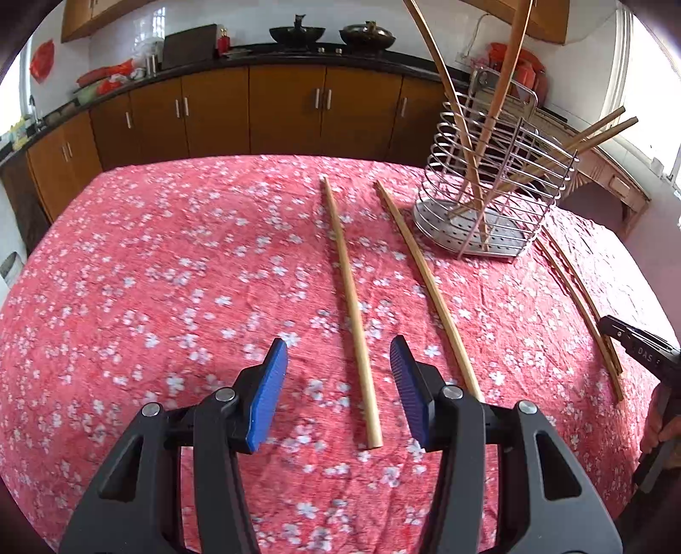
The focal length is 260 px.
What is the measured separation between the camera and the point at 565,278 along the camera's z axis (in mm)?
219

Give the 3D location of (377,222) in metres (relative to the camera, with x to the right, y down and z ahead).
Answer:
(0.035, -0.050, 0.238)

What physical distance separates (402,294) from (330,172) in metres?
0.185

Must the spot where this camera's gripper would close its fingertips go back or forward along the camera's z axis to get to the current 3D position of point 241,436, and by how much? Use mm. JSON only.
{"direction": "back", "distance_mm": 71}

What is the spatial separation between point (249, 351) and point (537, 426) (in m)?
0.144

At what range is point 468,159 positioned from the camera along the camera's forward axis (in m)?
0.176

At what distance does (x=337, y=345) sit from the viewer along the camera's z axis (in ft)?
0.498

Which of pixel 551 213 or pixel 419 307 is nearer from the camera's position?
pixel 419 307

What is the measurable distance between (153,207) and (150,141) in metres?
1.408

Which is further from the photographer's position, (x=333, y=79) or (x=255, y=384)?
(x=333, y=79)

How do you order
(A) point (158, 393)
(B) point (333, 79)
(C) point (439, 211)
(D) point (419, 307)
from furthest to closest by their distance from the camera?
1. (B) point (333, 79)
2. (C) point (439, 211)
3. (D) point (419, 307)
4. (A) point (158, 393)

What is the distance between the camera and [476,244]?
0.223 meters

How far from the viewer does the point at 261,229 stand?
21.4cm

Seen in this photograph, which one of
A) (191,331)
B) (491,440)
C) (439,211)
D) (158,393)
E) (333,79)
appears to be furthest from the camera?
(333,79)

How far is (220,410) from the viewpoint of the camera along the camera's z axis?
0.216 feet

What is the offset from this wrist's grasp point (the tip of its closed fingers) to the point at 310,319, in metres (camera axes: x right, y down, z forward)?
(-0.018, -0.008, 0.031)

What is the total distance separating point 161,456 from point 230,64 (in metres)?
1.402

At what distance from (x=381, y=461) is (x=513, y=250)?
234mm

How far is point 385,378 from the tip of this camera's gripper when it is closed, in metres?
0.036

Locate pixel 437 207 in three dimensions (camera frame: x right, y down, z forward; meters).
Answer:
(0.100, -0.071, 0.251)

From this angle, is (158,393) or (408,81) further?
(408,81)

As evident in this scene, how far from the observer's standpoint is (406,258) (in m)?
0.210

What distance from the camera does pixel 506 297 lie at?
0.636 ft

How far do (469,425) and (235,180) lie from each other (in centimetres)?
30.1

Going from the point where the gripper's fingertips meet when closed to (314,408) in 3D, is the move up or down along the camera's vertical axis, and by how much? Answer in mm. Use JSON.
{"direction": "down", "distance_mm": 34}

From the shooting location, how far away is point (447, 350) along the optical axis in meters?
0.156

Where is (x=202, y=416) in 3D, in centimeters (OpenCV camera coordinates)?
(-4.0, 4.1, 6.2)
